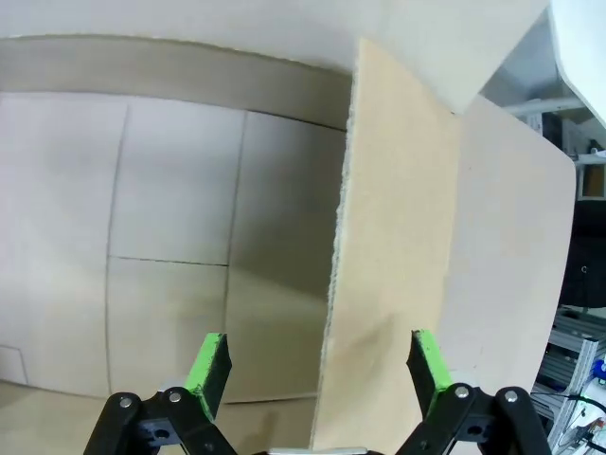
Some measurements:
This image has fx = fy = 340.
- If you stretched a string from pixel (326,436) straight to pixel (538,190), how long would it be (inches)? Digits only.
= 17.9
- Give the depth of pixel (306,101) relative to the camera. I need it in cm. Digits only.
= 22.6
